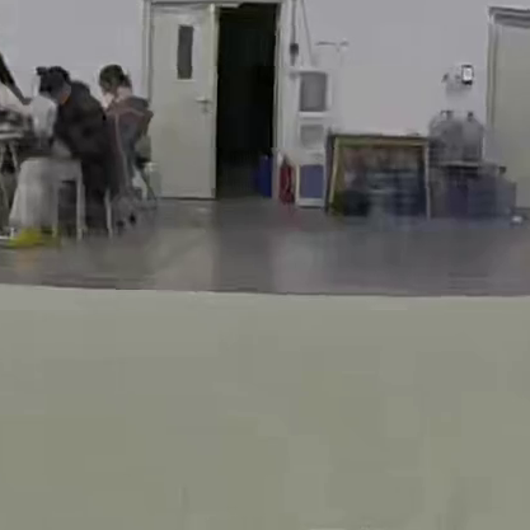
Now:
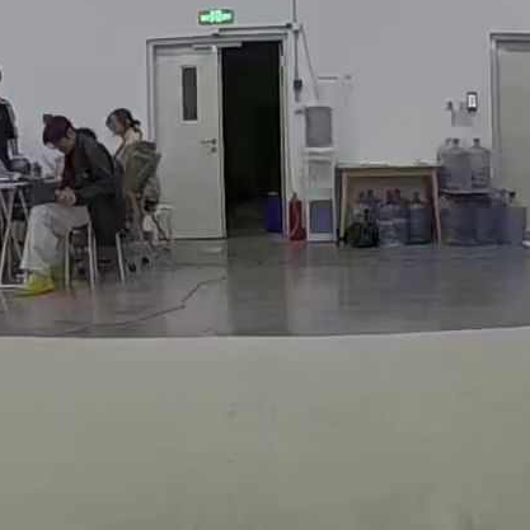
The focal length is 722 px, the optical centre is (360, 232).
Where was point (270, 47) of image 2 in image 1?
[267, 10]
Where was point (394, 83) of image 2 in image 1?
[389, 52]
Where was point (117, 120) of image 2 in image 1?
[109, 76]
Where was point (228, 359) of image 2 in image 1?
[216, 315]
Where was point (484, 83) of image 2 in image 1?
[481, 57]
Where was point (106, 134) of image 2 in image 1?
[98, 89]
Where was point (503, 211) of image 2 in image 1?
[493, 185]
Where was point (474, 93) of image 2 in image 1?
[471, 66]
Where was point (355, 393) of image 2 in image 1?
[346, 355]
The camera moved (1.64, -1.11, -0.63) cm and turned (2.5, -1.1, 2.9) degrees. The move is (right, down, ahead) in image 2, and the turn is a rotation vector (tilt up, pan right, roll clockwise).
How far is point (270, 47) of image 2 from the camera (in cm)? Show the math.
Match in image 1: (267, 10)
Lens distortion: too large to triangulate
Depth ≈ 741.3 cm
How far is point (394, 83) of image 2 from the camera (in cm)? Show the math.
Match in image 1: (389, 52)
Lens distortion: small
Corrected for the turn = (389, 52) rotated by (-2.5, 1.1, -2.9) degrees = (394, 83)
Shift in x = 394 - 394 = 0 px, too small to triangulate
Depth ≈ 725.7 cm
